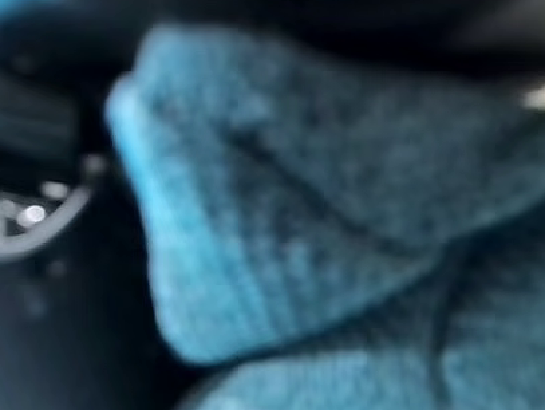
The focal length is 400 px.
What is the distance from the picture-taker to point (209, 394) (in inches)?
2.42

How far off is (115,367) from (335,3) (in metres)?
0.062

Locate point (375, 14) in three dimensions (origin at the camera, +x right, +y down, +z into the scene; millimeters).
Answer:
(13, -24, 53)

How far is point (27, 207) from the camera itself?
0.067m

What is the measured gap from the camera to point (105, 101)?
0.224 feet

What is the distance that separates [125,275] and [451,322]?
0.049 metres

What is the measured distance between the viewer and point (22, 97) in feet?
0.225

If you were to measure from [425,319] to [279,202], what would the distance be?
26mm

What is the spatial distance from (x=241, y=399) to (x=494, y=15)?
0.207 ft

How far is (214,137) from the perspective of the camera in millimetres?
55

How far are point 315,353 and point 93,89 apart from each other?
2.09 inches

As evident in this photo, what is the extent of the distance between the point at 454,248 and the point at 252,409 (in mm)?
38

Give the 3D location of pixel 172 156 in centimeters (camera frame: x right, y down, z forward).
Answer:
(-1.3, -0.6, 5.5)

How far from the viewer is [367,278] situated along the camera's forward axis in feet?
0.179

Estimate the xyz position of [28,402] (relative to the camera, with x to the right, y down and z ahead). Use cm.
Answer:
(-3.6, 3.0, 6.4)

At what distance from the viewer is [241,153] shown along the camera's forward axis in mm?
55

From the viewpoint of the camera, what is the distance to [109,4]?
0.057 m

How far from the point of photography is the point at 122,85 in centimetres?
6.1
